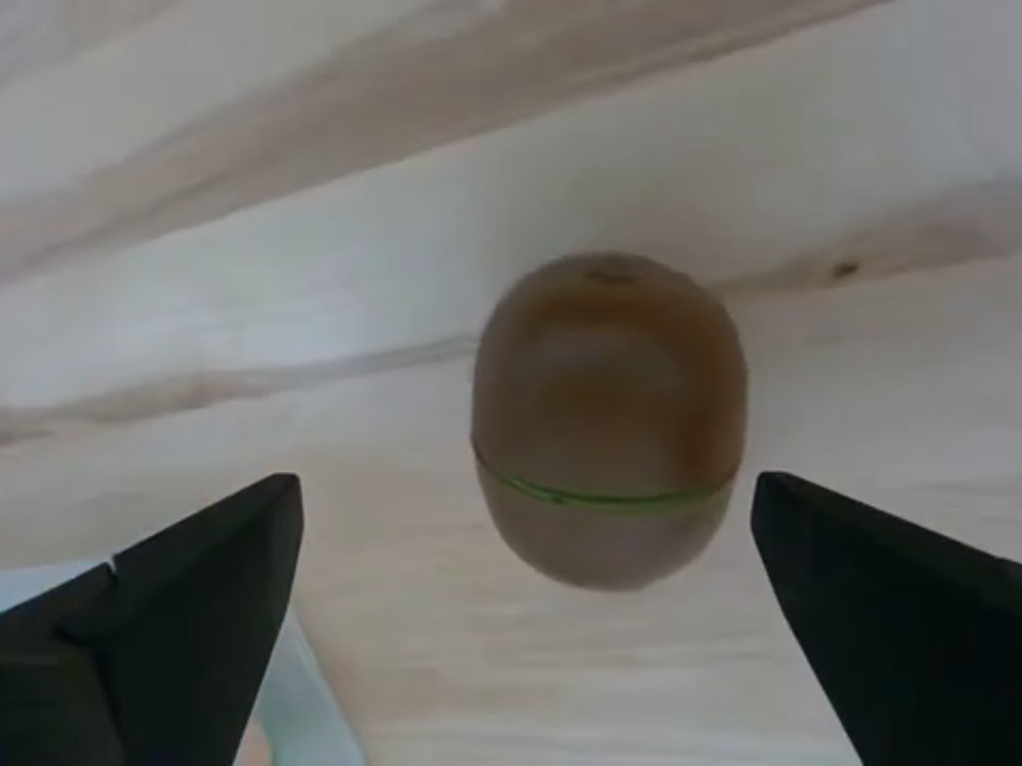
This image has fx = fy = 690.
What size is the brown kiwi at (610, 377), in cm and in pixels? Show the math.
Actual span ≈ 6.3 cm
Edge pixels: (610, 254), (610, 588)
Span in pixels = 588 - 254 = 334 px
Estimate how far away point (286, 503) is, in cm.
10.0
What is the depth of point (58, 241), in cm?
20.2
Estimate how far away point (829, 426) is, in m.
0.148
